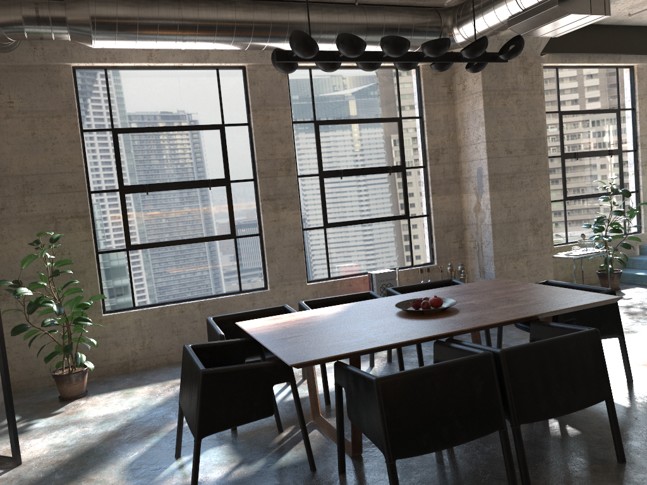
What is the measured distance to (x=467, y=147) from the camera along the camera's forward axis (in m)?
7.08

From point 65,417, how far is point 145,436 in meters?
1.01

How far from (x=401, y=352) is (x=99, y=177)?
3536mm

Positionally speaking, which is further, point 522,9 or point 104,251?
point 104,251

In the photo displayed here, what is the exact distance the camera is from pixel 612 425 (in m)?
3.13

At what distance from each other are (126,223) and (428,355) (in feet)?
11.1

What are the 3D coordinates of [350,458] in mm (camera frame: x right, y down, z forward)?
(166, 1336, 3460)

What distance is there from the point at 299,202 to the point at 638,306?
4174mm

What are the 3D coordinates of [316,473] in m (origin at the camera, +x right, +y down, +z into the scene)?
(-0.04, 1.37, 3.31)

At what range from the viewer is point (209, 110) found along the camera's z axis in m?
6.14

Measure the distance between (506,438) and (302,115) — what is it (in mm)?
4583

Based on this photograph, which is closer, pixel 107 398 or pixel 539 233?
pixel 107 398

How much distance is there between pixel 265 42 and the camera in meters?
5.63

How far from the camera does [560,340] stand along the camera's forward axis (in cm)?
308

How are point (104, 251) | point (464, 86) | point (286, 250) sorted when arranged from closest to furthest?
point (104, 251) → point (286, 250) → point (464, 86)

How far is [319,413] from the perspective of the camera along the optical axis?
4.05m

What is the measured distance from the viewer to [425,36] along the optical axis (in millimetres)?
6217

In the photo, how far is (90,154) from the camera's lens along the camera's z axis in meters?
5.72

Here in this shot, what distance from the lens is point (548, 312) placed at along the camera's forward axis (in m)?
3.59

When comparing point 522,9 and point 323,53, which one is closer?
point 323,53

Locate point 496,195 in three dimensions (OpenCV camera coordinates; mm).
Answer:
(2110, -573, 6818)

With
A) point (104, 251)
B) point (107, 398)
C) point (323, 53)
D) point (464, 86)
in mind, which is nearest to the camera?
point (323, 53)

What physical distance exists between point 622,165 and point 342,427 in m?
7.16
